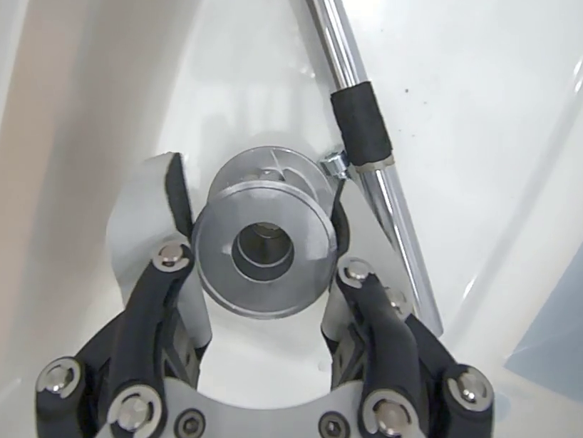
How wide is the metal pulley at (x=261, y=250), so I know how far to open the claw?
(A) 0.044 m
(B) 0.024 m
(A)
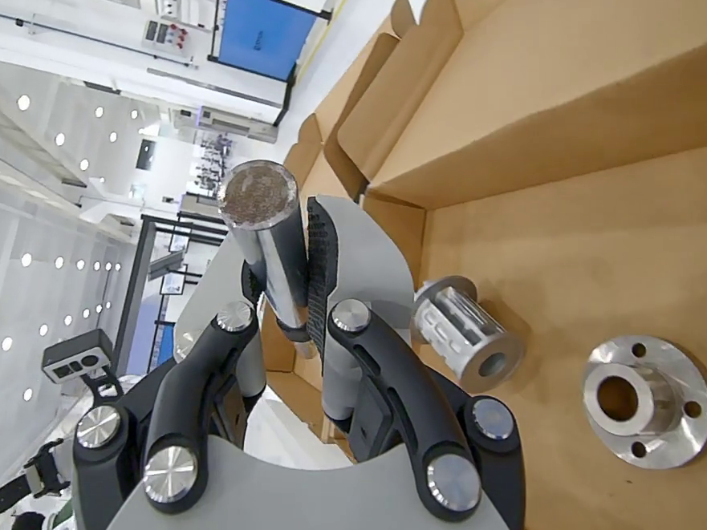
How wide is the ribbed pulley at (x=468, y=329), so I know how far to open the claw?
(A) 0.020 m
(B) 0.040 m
(B)
